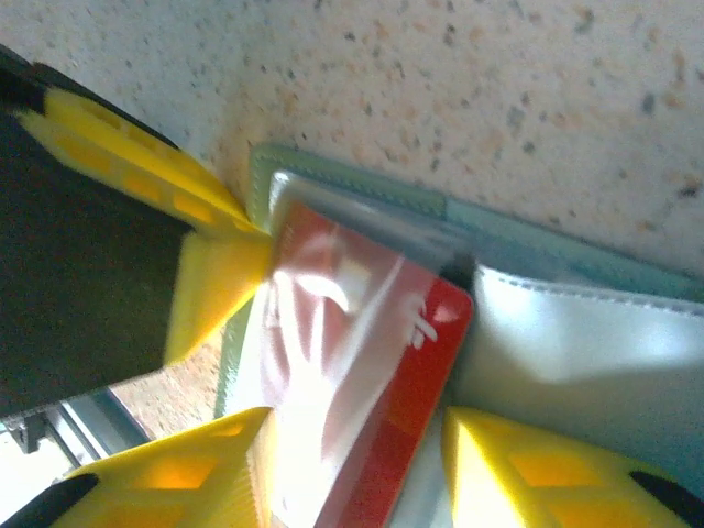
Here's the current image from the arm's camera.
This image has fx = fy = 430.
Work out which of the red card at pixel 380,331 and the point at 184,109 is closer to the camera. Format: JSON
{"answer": "red card at pixel 380,331"}

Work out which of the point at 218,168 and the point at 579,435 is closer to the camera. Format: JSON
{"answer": "point at 579,435"}

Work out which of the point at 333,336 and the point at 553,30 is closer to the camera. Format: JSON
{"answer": "point at 553,30"}

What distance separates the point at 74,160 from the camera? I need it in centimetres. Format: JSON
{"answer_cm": 7.9}

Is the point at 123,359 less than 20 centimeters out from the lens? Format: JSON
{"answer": true}

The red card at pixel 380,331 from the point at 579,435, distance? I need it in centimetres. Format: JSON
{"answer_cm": 4.2}

